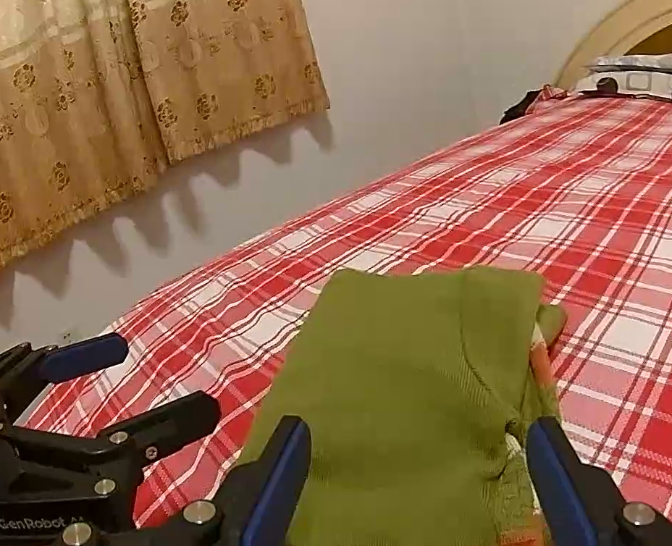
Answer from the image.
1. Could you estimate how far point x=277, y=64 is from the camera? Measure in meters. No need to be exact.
~1.4 metres.
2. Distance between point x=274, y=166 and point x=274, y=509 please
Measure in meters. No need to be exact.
~1.6 metres.
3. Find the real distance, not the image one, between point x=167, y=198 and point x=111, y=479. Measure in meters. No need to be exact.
~1.4 metres.
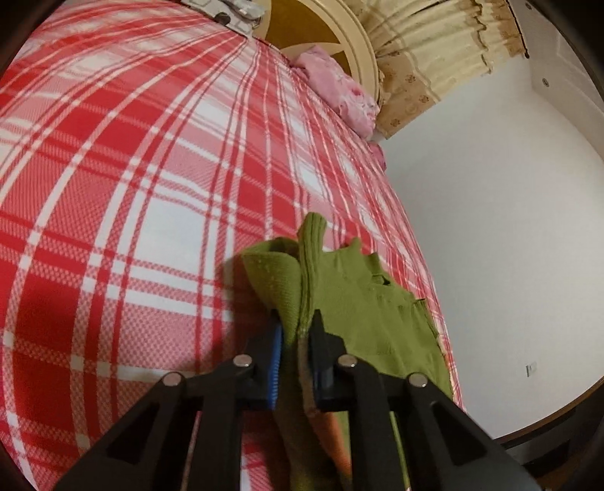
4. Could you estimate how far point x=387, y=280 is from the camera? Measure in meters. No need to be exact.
~0.3 metres.
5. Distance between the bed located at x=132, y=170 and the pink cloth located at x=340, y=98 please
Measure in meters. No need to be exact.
~1.1 metres.
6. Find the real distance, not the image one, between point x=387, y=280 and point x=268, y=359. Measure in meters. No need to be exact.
~0.3 metres.
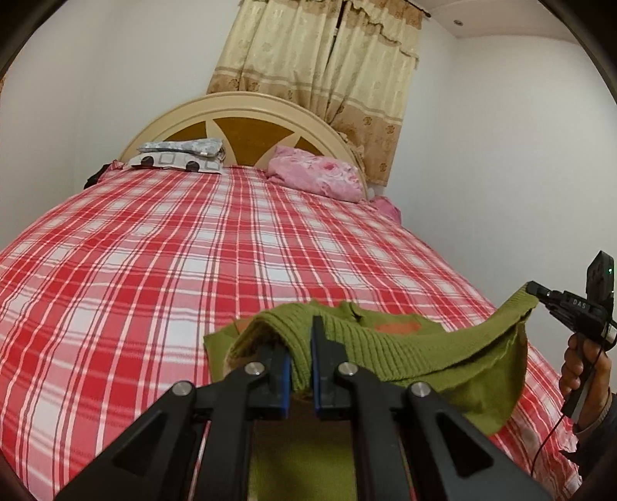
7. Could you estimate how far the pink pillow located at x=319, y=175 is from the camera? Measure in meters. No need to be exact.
~1.3 metres.
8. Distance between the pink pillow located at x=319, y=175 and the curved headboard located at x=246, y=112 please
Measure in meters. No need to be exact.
~0.7 metres.
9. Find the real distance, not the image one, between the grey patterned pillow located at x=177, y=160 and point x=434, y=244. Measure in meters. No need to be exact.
~1.9 metres.
